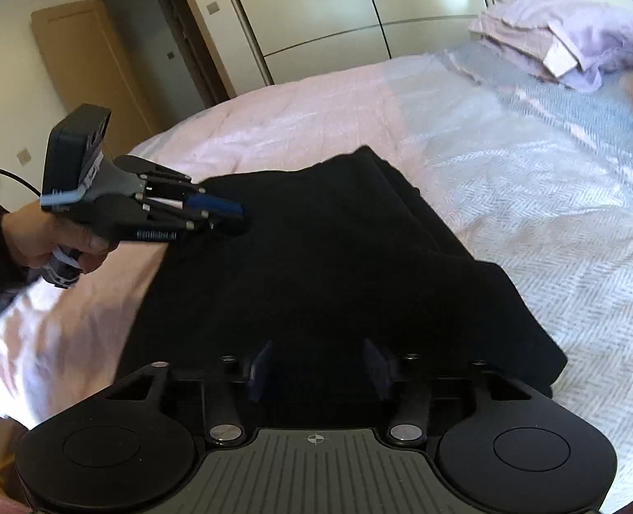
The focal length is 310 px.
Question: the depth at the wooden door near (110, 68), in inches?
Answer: 64.6 inches, roughly.

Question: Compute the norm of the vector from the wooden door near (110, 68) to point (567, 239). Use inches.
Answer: My estimate is 107.7 inches.

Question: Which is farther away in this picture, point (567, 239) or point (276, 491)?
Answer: Point (567, 239) lies farther out.

